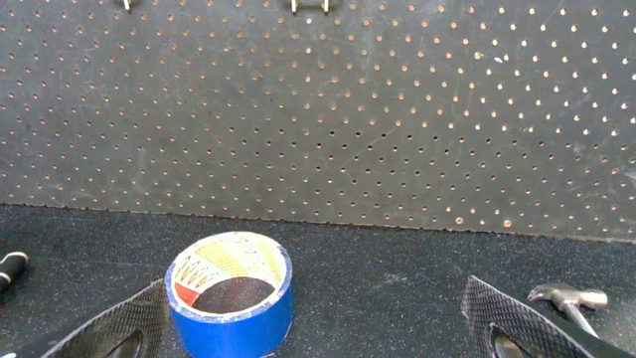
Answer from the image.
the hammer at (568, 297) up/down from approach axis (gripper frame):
down: 13.7 centimetres
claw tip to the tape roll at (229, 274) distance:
21.6 centimetres
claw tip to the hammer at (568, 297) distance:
27.6 centimetres
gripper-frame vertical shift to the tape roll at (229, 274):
down: 13.9 centimetres
